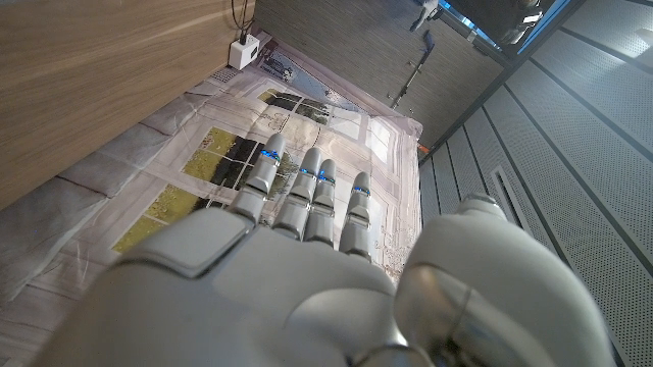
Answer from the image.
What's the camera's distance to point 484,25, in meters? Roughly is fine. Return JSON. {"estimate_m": 1.60}
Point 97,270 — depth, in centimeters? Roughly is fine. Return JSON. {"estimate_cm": 38}
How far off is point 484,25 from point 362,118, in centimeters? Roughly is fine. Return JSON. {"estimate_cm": 144}
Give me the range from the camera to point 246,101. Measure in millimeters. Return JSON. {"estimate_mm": 721}
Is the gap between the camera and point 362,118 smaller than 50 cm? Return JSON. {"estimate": false}
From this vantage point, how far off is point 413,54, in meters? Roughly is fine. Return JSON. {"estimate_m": 1.84}
